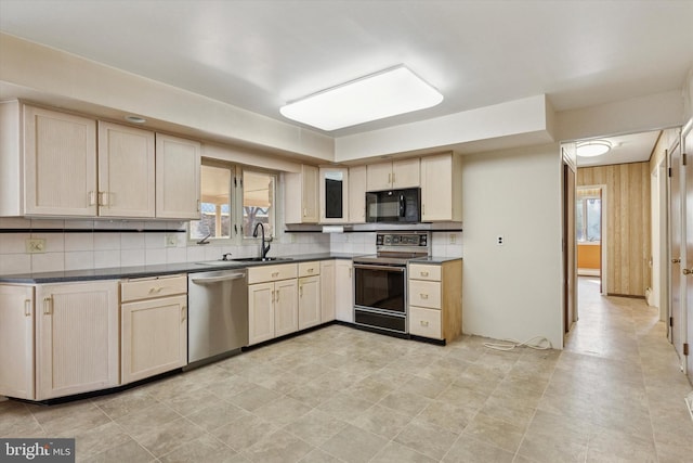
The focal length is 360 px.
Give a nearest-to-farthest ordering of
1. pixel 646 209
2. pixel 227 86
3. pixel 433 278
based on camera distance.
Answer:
pixel 227 86 → pixel 433 278 → pixel 646 209

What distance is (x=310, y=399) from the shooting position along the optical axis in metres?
2.50

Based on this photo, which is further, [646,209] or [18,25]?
[646,209]

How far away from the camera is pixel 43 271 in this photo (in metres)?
2.66

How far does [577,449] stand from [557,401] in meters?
0.56

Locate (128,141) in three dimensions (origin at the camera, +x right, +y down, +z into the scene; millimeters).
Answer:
(-1709, -704, 2799)

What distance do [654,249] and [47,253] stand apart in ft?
23.8

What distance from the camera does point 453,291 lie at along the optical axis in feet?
12.7

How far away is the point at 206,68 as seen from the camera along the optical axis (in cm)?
250

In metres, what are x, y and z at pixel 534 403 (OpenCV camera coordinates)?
(1.27, 1.17, 2.42)

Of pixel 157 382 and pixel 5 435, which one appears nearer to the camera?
pixel 5 435

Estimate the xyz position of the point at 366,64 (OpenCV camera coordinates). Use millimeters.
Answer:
(136, -1128, 2418)

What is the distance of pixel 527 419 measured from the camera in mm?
2232

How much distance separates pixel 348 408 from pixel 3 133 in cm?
289

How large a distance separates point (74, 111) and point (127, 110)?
353 mm

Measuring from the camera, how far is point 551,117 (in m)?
3.23

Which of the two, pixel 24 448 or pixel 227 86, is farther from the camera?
pixel 227 86

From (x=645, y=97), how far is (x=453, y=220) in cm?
191

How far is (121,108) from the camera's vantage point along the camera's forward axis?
8.23 feet

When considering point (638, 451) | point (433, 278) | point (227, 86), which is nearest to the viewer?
point (638, 451)

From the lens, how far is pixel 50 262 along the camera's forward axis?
270cm

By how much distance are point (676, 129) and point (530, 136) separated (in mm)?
1291

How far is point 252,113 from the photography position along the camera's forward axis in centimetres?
340
